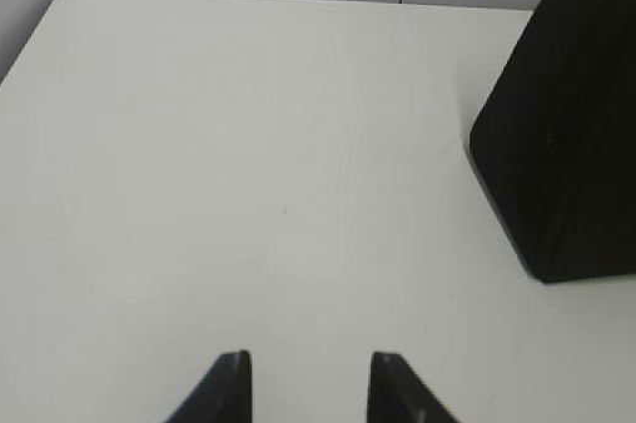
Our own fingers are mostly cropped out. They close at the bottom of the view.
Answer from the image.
Would a move to the left bring the gripper in line with the bag near (597, 142)? Reply YES or NO. Answer: NO
How far does the arm still need to advance before the fingertips are even with the bag near (597, 142)? Answer: The bag near (597, 142) is 268 mm ahead.
